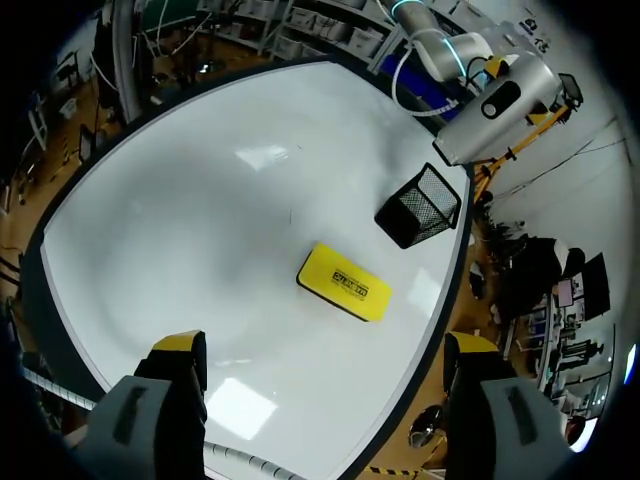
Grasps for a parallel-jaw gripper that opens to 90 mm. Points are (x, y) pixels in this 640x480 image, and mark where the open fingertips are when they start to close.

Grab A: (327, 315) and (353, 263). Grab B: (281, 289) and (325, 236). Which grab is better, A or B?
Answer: A

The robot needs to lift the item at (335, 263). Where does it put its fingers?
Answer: [[318, 316], [354, 259]]

